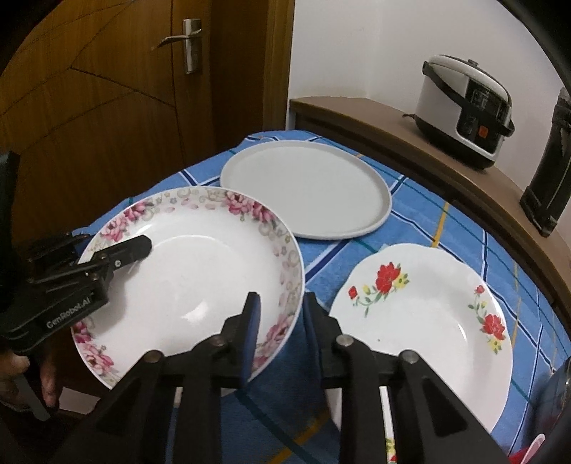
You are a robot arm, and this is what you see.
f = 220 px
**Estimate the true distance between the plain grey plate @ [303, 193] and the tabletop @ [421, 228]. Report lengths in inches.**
Approximately 5.6 in.

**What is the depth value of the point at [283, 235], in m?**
About 0.155 m.

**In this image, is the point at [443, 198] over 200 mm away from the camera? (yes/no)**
yes

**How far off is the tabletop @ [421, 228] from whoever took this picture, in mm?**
Roughly 208 mm.

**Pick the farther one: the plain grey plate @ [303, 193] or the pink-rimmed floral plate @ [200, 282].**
The plain grey plate, it's more distant.

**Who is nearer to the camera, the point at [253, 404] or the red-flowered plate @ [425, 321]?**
It looks like the point at [253, 404] is nearer.

